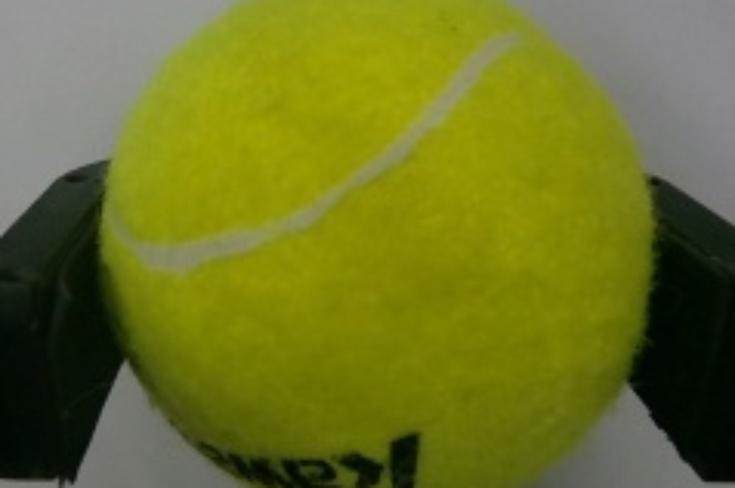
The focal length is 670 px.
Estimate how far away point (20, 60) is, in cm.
14.5
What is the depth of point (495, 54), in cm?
6.7
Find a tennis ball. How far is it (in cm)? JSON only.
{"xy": [378, 220], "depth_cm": 6.1}
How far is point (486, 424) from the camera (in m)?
0.064
